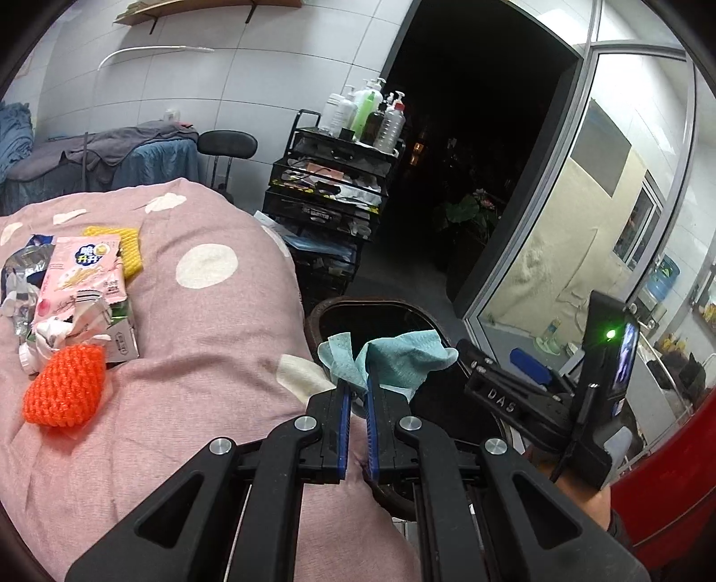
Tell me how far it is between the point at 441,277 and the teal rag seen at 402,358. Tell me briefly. ~2161 millimeters
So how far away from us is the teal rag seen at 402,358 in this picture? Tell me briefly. About 141 millimeters from the camera.
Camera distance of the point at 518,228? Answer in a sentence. Its depth is about 1331 millimeters.
